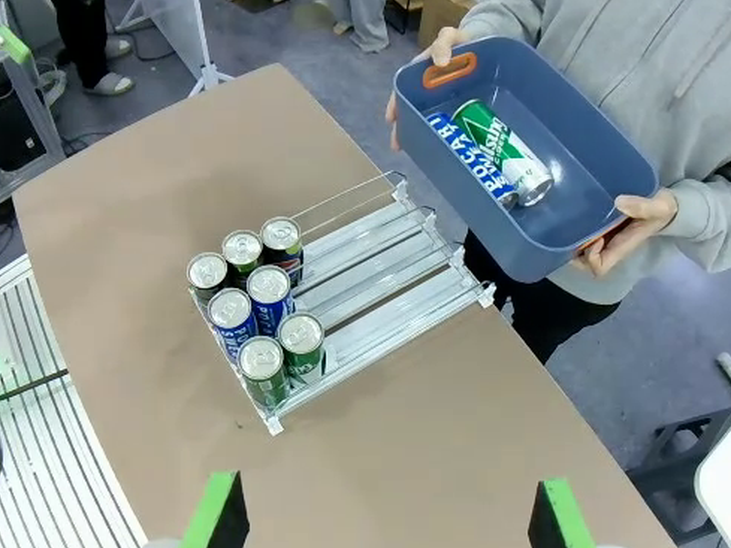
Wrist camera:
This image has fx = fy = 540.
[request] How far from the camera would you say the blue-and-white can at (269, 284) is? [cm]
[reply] 62.6 cm.
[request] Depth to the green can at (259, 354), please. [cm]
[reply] 59.0 cm.
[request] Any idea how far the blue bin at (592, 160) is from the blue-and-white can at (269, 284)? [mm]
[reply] 424 mm.
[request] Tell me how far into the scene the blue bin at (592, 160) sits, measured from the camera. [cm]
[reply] 60.7 cm.
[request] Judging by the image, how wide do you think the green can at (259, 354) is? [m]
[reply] 0.045 m.
